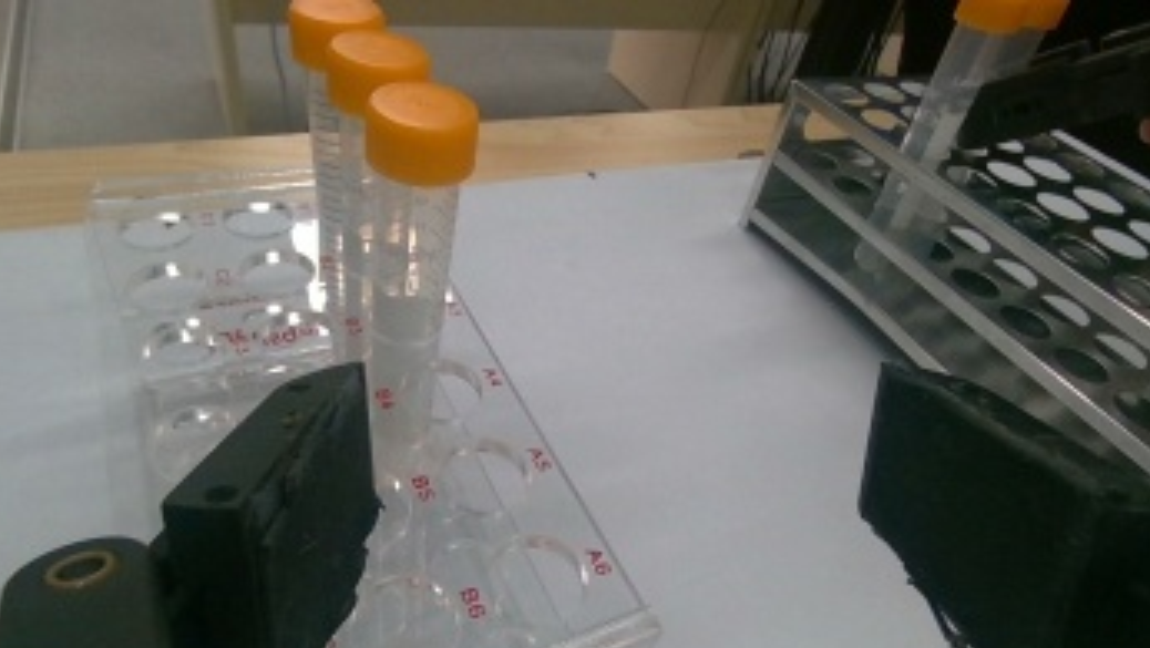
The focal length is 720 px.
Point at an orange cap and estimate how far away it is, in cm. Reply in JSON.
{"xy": [420, 121], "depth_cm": 12.7}
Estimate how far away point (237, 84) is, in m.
1.39
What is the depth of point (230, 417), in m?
0.14
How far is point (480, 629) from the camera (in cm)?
11.7
